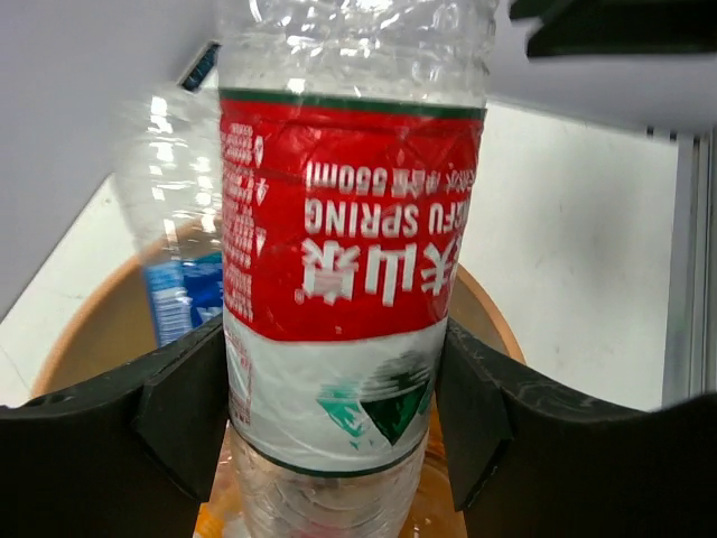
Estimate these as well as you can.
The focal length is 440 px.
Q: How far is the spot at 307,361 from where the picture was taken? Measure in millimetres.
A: around 98 mm
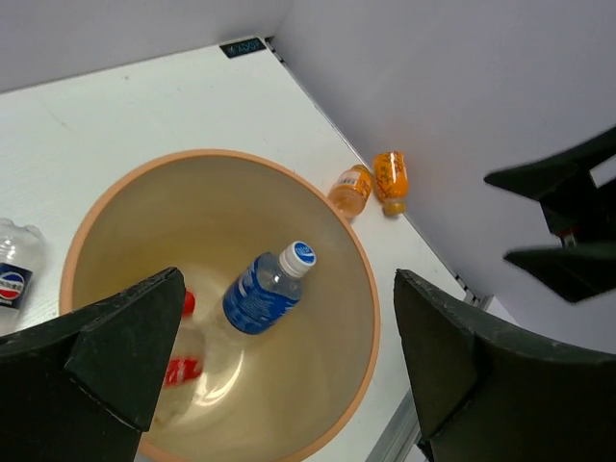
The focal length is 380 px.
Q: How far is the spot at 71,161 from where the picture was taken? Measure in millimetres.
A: around 498 mm
